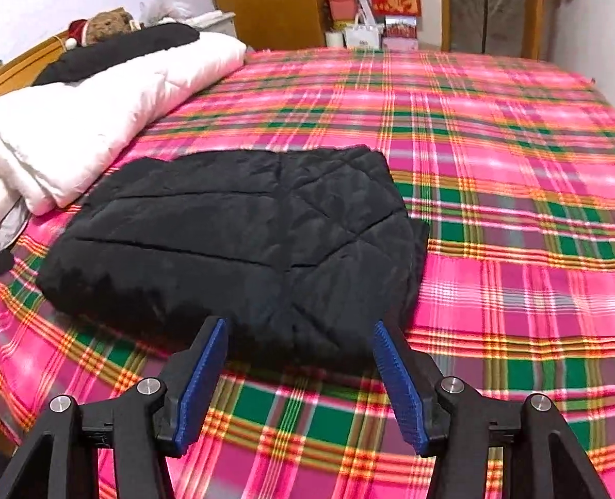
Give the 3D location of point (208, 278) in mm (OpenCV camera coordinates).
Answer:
(-89, 26, 275)

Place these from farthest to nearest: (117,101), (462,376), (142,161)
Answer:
(117,101) → (142,161) → (462,376)

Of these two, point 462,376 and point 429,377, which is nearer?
point 429,377

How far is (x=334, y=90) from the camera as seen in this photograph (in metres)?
0.766

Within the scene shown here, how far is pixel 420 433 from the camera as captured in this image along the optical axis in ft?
0.225

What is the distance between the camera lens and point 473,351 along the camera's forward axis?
28.7 centimetres

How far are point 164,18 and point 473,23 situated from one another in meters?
2.557

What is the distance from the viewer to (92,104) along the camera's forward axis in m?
0.606

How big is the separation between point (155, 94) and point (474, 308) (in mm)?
900

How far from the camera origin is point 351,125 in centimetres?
62.3

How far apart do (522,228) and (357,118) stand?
1.374 ft

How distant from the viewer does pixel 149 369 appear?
32.0 cm

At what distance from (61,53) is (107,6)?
450 mm

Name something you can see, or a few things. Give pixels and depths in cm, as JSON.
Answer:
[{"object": "jacket", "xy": [238, 237], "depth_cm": 29.0}, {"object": "sheet", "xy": [532, 185], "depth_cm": 42.9}]

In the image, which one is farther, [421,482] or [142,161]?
[142,161]

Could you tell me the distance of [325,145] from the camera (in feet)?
1.901

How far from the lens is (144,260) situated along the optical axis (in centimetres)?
28.9

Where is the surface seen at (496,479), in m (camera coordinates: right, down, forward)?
(0.175, 0.212, 0.193)
